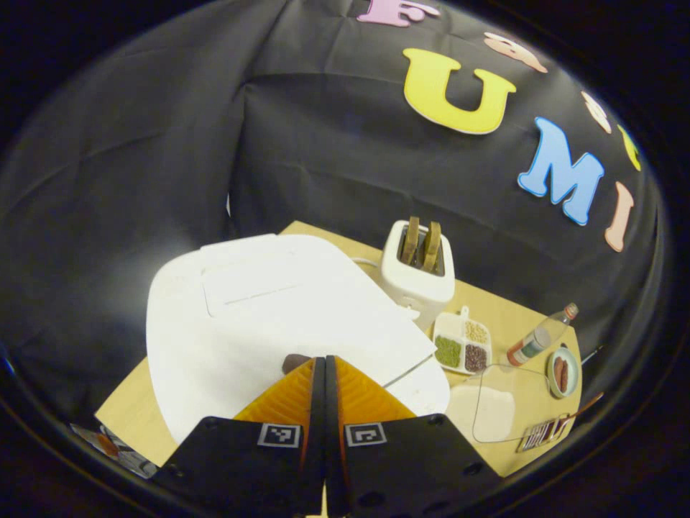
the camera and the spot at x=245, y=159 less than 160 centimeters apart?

Yes.

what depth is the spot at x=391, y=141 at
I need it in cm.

58.6 centimeters.

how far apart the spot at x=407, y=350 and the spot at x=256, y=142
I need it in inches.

33.0 inches.

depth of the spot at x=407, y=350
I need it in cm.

18.1 centimeters.

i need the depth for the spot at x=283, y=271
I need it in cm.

24.7 centimeters.

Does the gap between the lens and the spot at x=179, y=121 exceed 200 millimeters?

Yes.

